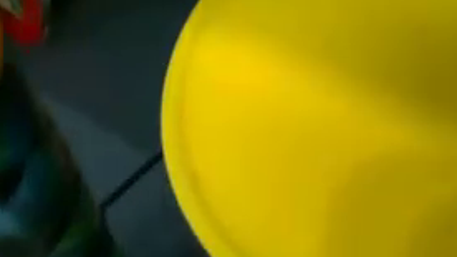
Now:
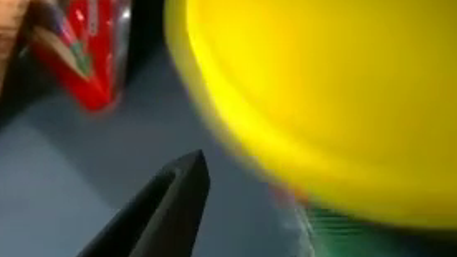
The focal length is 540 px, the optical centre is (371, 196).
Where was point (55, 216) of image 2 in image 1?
hidden
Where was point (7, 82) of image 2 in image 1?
out of view
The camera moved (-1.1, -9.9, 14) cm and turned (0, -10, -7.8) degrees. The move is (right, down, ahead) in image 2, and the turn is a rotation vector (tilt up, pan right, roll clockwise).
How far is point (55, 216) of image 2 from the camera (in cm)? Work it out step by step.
Match in image 1: hidden, so can't triangulate
Estimated depth ≈ 28.0 cm
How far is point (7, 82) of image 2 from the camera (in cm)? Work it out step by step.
Match in image 1: out of view, so can't triangulate
Estimated depth ≈ 33.6 cm
